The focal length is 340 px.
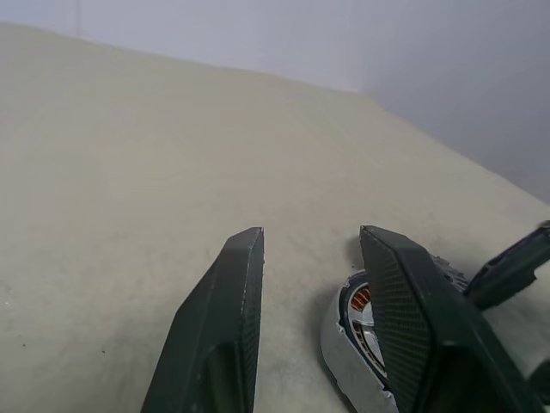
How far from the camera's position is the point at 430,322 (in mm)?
61

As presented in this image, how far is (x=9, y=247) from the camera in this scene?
0.532 ft

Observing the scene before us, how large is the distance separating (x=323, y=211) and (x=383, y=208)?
8.0 cm

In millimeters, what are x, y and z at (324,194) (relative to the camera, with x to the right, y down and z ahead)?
(44, -13, 321)

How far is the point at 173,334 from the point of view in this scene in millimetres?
65

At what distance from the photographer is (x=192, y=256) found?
0.202m

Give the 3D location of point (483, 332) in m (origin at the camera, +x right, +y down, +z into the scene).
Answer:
(0.037, 0.023, 0.061)

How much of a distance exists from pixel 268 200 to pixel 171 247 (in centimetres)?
9.9

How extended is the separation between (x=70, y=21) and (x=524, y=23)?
961 millimetres

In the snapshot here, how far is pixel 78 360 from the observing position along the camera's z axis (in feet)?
0.444

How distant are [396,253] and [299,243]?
0.544 ft

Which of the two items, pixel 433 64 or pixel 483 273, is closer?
pixel 483 273

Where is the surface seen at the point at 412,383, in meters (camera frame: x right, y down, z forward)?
(0.027, 0.036, 0.068)

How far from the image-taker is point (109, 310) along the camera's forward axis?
15.6cm

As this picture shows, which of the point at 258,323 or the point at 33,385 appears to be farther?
the point at 33,385

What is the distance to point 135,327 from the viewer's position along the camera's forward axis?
154 mm

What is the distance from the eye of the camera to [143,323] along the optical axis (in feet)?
0.515

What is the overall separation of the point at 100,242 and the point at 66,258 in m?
0.020

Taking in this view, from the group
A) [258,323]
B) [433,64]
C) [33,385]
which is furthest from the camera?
[433,64]

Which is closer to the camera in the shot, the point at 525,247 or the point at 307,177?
the point at 525,247

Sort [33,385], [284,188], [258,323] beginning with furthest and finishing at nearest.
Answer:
[284,188]
[33,385]
[258,323]

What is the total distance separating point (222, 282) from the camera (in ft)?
0.236
